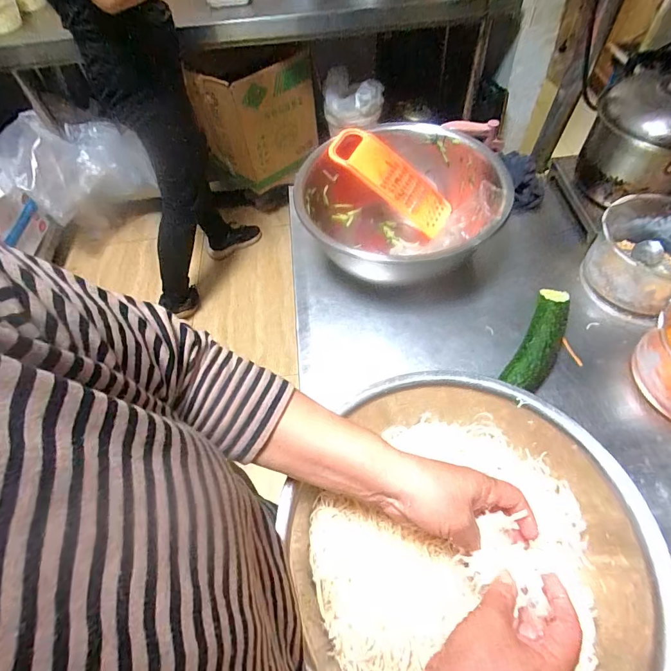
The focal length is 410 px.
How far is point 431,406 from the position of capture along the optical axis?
1.589ft

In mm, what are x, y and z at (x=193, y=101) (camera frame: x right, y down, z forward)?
(-563, -923, 1609)

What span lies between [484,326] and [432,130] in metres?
0.363

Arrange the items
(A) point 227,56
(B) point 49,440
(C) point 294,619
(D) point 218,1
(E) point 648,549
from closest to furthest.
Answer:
(B) point 49,440, (C) point 294,619, (E) point 648,549, (D) point 218,1, (A) point 227,56

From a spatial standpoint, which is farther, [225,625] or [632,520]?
[632,520]

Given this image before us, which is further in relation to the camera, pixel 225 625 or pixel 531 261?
pixel 531 261

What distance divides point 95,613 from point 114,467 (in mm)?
59

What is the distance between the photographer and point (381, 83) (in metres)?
1.673

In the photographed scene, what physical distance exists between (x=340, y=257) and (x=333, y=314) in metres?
0.101

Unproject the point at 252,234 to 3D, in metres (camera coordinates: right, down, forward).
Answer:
(-0.387, -0.475, 1.910)

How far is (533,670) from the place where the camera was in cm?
25.7

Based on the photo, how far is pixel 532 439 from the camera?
1.487ft

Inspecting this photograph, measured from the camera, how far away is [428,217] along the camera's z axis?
2.380 ft

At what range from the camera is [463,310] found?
64.0 centimetres

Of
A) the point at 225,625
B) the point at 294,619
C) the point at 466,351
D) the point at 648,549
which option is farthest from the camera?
the point at 466,351

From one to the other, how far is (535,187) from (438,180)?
17.8cm

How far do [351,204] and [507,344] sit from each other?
0.387 m

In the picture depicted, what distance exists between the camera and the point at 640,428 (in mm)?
526

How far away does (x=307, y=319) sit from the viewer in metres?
0.654

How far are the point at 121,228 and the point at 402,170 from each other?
165.9 cm

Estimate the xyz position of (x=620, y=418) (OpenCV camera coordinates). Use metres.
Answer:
(0.375, 0.110, 0.536)

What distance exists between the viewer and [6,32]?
140.8 centimetres
